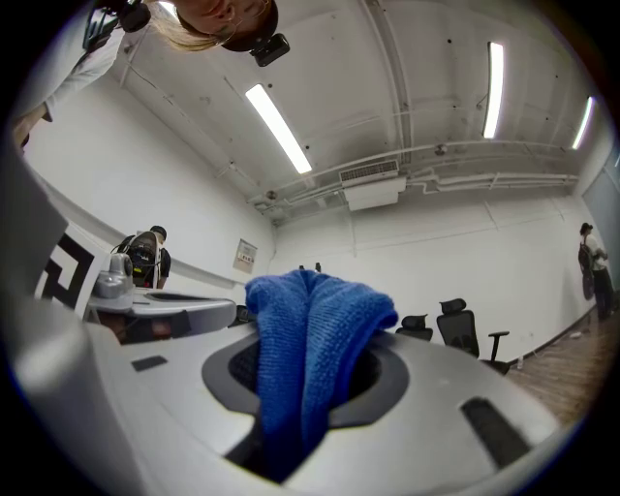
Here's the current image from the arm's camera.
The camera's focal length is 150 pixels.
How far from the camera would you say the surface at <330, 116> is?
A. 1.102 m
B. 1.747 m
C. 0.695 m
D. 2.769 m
B
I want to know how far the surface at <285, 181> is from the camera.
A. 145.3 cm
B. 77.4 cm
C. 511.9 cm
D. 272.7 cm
D
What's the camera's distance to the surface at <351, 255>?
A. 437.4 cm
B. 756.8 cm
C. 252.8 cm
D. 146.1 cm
C
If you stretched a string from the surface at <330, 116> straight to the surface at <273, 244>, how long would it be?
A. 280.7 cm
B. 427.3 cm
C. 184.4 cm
A
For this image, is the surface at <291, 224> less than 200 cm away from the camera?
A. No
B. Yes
A
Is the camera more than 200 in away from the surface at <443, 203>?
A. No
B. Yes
A
